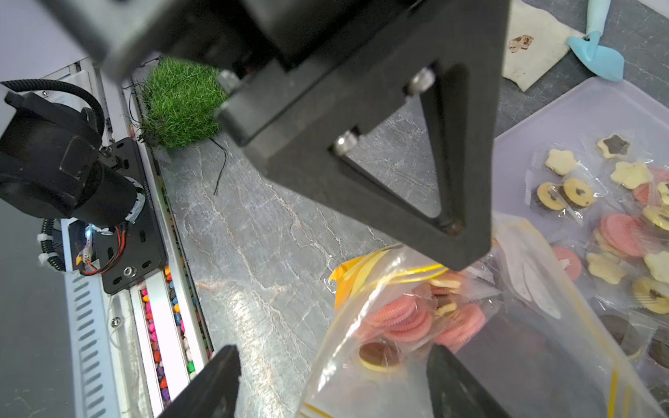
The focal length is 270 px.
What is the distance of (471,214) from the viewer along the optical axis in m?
0.09

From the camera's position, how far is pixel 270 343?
277mm

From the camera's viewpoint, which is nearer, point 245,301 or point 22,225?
point 245,301

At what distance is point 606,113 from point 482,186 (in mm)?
385

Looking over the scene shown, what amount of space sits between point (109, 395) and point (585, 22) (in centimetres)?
72.0

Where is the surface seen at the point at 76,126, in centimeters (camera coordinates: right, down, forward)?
(-24.0, -7.1, 24.9)

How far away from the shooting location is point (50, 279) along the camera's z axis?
0.33 m

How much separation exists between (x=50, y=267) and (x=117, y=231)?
0.302 ft

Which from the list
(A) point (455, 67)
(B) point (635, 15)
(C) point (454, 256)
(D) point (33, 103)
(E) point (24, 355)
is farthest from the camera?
(B) point (635, 15)

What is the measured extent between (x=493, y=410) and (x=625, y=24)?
0.56 meters

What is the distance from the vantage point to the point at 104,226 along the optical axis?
314 millimetres

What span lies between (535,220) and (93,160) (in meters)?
0.45

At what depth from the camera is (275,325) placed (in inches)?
11.13

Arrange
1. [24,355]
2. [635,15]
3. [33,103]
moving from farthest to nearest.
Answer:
[635,15]
[24,355]
[33,103]

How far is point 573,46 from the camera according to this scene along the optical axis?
36.2 cm

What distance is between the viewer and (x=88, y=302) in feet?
1.02

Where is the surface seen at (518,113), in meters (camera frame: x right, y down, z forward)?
(0.232, -0.112, 0.347)

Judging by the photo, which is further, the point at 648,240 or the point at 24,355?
the point at 24,355

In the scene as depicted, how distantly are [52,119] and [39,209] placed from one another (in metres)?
0.08

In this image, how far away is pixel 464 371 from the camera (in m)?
0.08

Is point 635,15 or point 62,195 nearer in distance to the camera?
point 62,195

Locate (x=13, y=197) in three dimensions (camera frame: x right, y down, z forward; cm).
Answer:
(-27.0, -0.9, 22.5)

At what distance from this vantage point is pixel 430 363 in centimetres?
9.7
